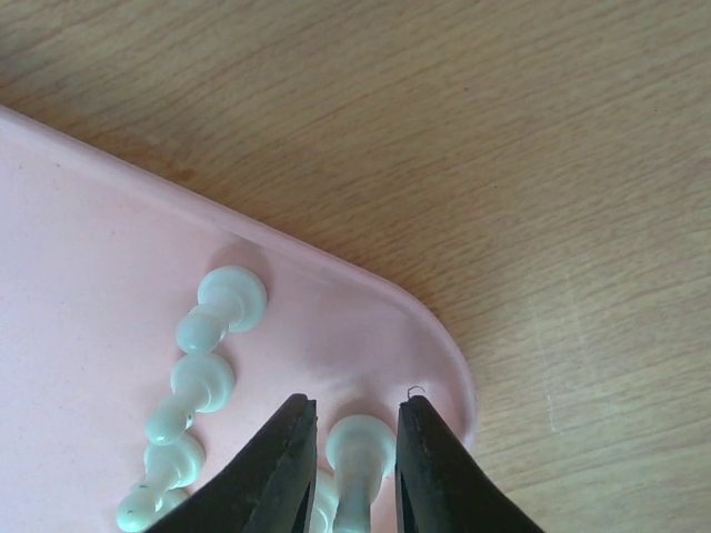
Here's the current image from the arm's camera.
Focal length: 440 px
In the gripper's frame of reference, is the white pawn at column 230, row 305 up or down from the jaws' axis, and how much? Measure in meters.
Up 0.023 m

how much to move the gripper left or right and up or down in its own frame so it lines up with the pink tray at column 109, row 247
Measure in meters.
Left 0.061 m, up 0.031 m

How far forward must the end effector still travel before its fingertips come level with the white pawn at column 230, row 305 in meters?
0.009 m

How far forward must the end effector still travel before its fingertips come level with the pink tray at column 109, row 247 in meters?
0.023 m

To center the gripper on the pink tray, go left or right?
Left

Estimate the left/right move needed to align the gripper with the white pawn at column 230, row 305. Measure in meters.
Left 0.028 m

